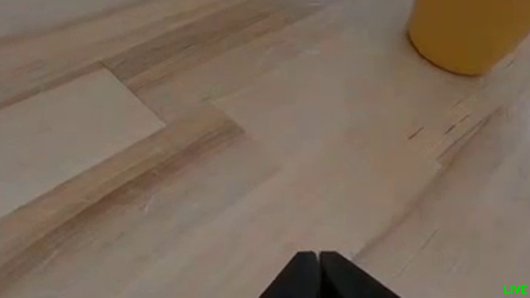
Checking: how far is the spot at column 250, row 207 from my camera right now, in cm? 19.6
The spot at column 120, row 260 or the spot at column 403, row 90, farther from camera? spot at column 403, row 90
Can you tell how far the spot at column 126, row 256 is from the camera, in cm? 17.0
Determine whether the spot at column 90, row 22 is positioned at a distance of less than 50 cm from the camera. yes
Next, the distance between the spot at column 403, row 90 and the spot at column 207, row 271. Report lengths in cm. 15.3
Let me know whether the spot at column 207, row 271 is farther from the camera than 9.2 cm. yes
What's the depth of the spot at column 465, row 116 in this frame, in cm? 26.8
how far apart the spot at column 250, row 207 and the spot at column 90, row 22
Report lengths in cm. 12.2
